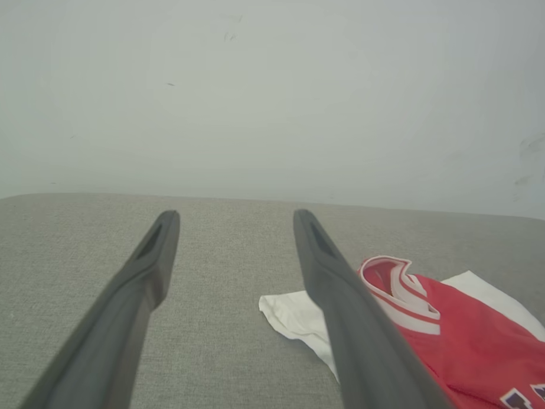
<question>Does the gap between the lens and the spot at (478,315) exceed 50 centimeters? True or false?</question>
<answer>false</answer>
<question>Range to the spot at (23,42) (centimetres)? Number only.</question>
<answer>46.7</answer>
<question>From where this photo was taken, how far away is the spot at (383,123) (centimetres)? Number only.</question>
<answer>63.6</answer>
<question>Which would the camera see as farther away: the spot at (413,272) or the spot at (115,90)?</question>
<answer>spot at (115,90)</answer>
